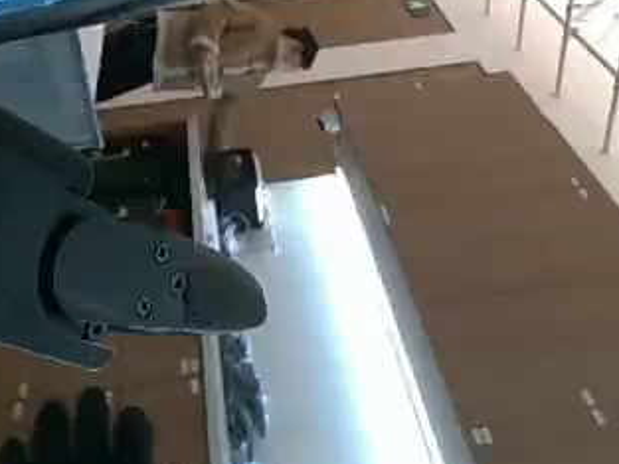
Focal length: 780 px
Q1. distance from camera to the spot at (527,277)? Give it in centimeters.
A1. 259.6 centimeters

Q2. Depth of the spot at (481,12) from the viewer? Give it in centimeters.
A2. 424.1 centimeters

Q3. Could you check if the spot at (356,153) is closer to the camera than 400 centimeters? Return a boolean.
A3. true

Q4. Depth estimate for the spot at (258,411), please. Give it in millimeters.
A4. 2494 millimeters

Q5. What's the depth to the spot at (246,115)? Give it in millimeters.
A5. 3400 millimeters

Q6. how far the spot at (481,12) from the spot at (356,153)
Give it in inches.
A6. 65.5 inches

